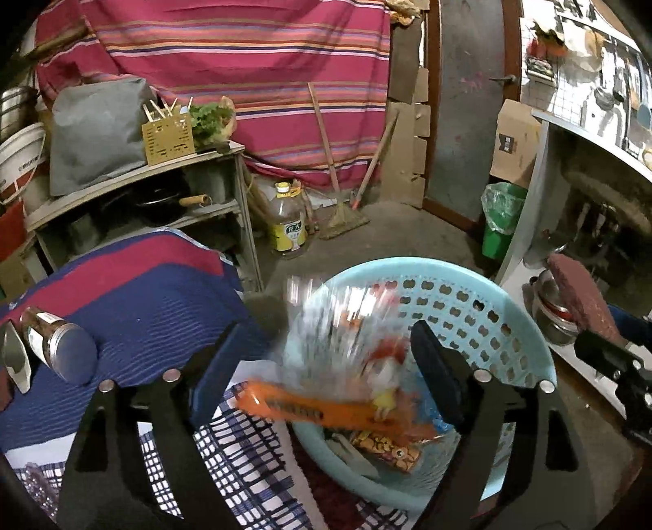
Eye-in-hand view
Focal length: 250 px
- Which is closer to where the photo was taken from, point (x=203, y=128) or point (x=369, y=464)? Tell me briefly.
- Pretty sure it's point (x=369, y=464).
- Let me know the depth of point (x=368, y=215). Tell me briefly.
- About 4.9 ft from the camera.
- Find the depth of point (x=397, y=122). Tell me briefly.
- The depth is 4.6 ft.
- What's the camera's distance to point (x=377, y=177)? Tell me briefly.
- It's about 5.1 ft away.
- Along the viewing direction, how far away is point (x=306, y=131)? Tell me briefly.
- Around 3.8 ft.
